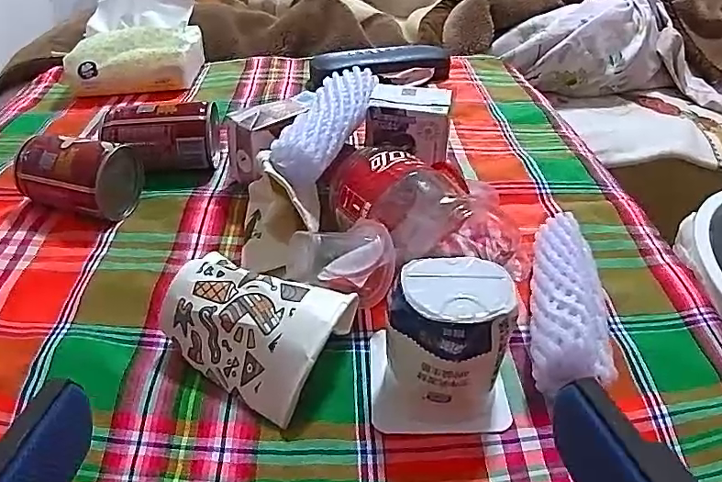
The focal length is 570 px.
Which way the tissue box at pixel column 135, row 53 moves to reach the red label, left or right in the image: right.
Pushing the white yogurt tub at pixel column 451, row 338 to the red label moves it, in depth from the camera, farther
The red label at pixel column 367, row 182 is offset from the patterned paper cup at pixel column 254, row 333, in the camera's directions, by 5.2 cm right, 6.8 cm up and 6.2 cm forward.
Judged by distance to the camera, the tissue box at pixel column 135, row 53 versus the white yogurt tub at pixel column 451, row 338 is farther.
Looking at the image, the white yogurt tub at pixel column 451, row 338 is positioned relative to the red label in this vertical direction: down.
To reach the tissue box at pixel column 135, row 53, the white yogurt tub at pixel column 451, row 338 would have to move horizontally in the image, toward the left.
